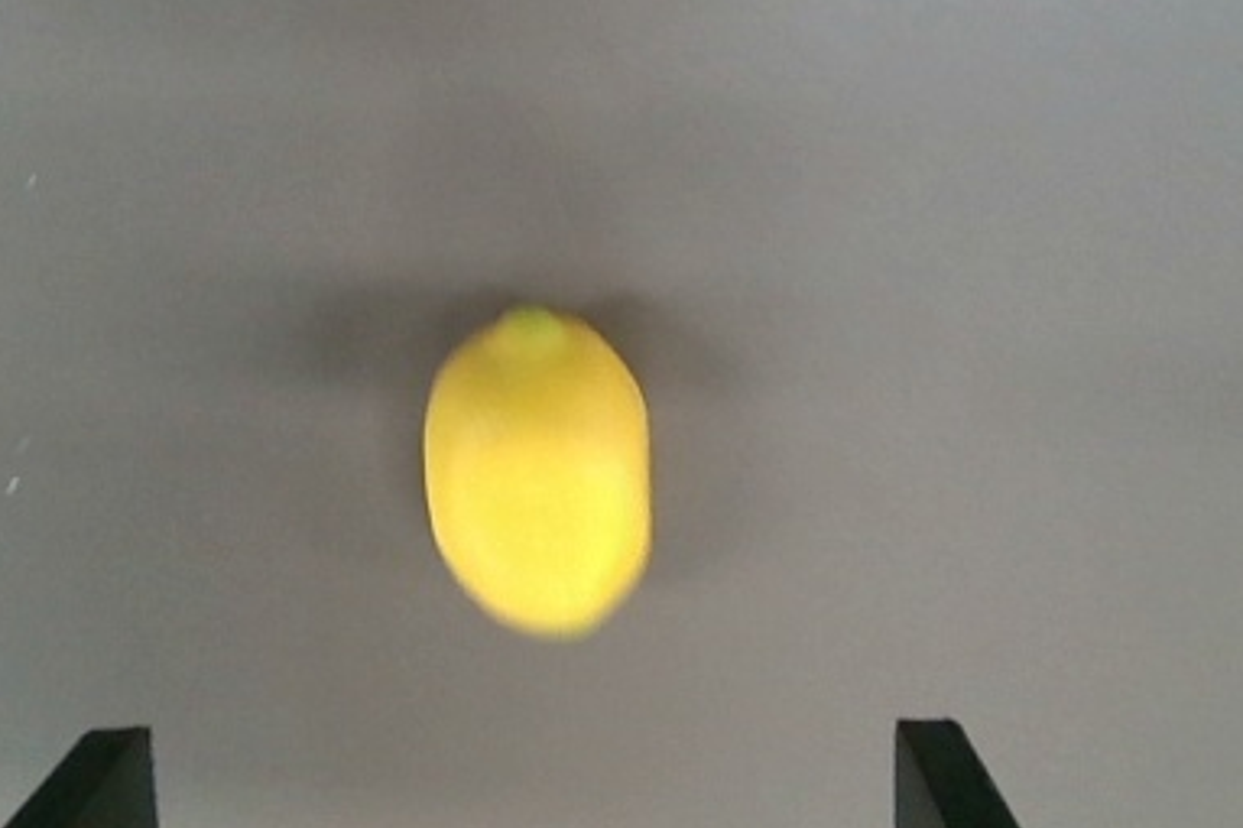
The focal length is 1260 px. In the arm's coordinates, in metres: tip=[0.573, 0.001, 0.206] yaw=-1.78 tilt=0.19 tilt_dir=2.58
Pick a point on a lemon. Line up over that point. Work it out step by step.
Lemon: pixel (540, 426)
Going straight down, the gripper lands at: (611, 288)
Offset right in the picture: about -0.016 m
Offset up in the picture: about -0.023 m
Picture right, in the arm's axes = (cos(yaw), sin(yaw)) = (cos(-1.78), sin(-1.78)) = (-0.208, -0.978)
Picture up, in the arm's axes = (-sin(yaw), cos(yaw)) = (0.978, -0.208)
Move = offset right * picture right + offset up * picture up = -0.016 * (-0.208, -0.978) + (-0.023) * (0.978, -0.208) = (-0.019, 0.020) m
Target = tip + move = (0.573, 0.001) + (-0.019, 0.020) = (0.554, 0.021) m
Distance to move = sqrt((-0.019)^2 + 0.020^2) = 0.028 m
Lined up before the move (within 0.02 m)? 0.028 >= 0.02, so no
